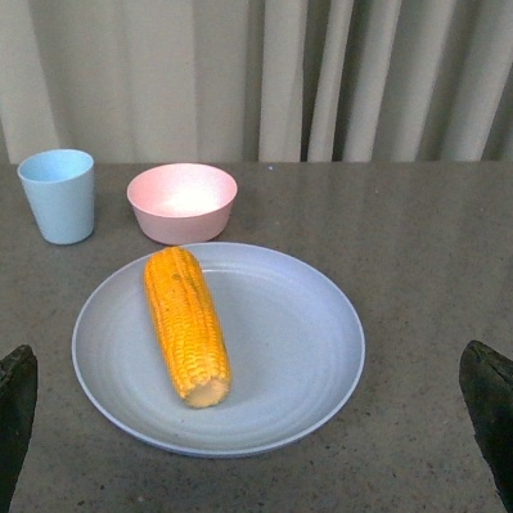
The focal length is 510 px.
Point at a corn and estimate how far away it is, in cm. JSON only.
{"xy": [185, 320], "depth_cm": 37.2}
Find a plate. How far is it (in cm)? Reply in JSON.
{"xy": [291, 327], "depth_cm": 42.7}
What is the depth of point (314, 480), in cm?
32.0
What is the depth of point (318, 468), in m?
0.327
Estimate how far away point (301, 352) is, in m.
0.403
